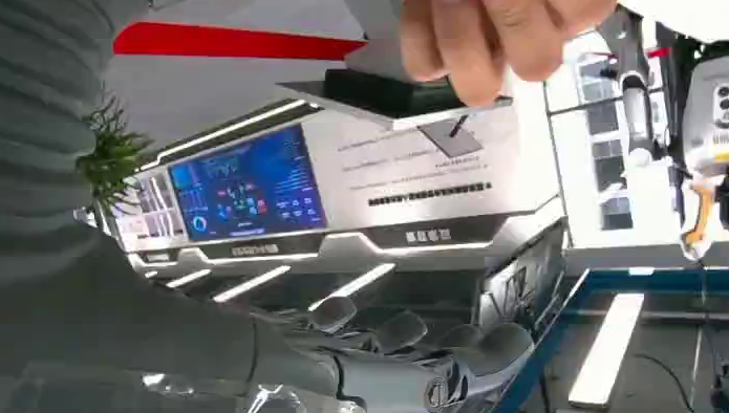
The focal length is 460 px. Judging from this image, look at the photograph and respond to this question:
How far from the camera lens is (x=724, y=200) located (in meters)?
1.53

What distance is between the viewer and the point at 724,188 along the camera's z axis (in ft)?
5.00

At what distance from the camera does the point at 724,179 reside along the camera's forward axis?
151.9cm

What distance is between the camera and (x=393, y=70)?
2.983 ft

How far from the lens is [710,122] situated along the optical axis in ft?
4.79

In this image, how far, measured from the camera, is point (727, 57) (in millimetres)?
1419

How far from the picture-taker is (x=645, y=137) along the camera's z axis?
1.65 m

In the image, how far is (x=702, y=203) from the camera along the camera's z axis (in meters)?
1.52

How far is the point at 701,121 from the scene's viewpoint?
1.48 meters
